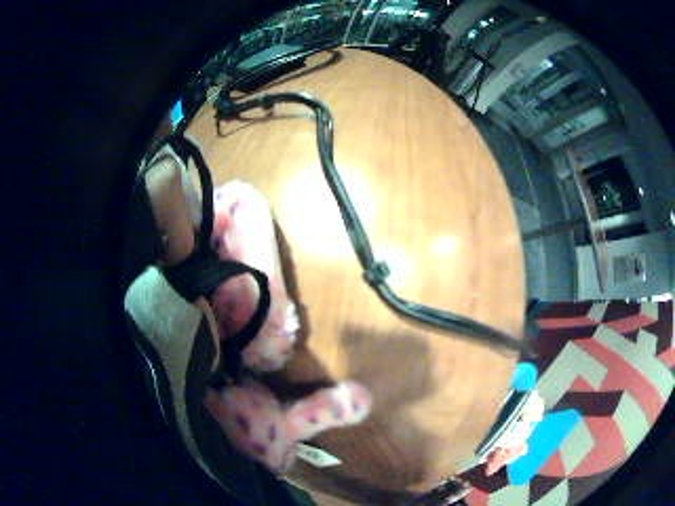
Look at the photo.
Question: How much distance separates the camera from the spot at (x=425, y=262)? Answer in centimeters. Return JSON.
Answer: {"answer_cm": 8.1}

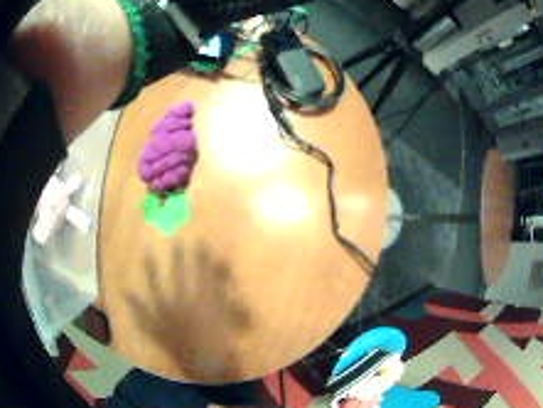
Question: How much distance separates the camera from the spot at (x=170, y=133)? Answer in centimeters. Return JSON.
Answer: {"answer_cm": 21.6}

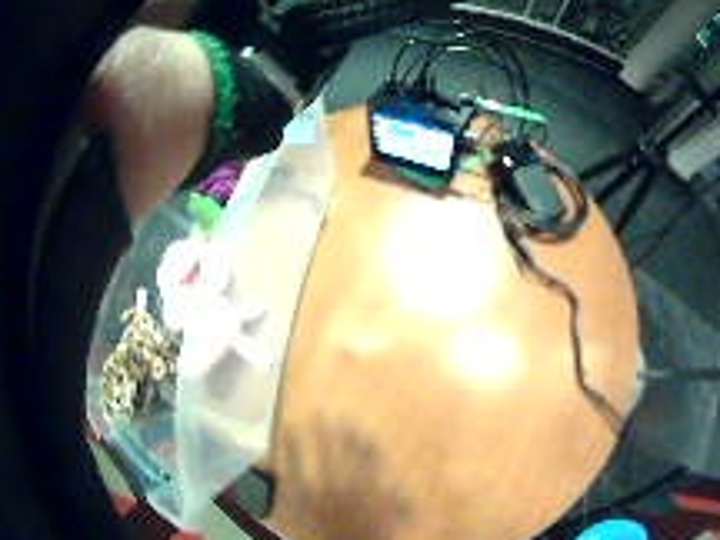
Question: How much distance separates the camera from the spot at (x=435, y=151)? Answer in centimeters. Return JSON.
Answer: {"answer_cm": 31.5}

